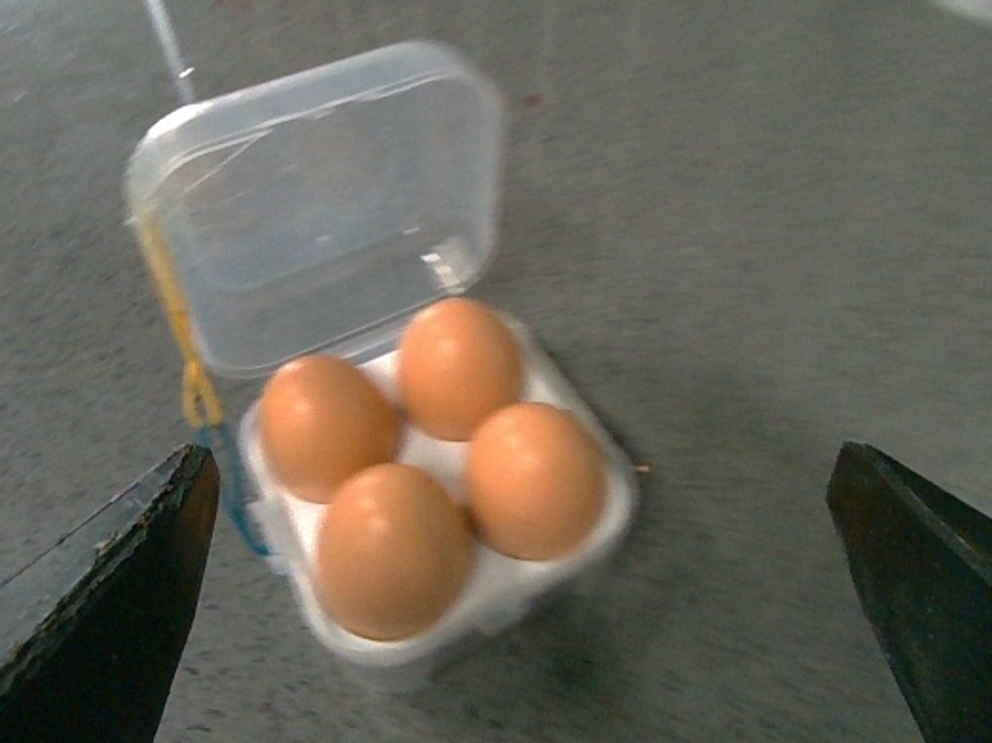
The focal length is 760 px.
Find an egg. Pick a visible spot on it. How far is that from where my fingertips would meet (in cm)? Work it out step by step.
Where the fingertips would meet: at (508, 467), depth: about 10.0 cm
Egg: at (327, 425), depth: about 21.7 cm
Forward = object depth - fingertip depth = 21.7 - 10.0 = 11.7 cm
Right of the fingertips: about -4.3 cm
Down from the fingertips: about 1.4 cm
Straight-line distance = sqrt(forward^2 + right^2 + down^2) = sqrt(11.7^2 + (-4.3)^2 + 1.4^2) = 12.5 cm
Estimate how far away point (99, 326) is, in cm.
32.7
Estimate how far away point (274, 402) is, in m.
0.222
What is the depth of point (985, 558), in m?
0.074
